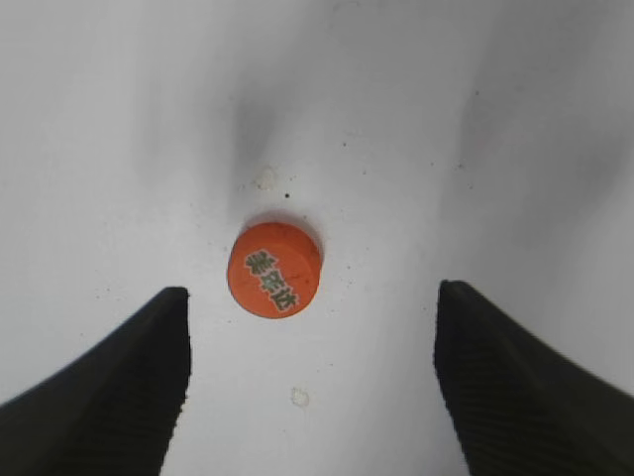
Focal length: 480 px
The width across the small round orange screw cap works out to twenty-six millimetres.
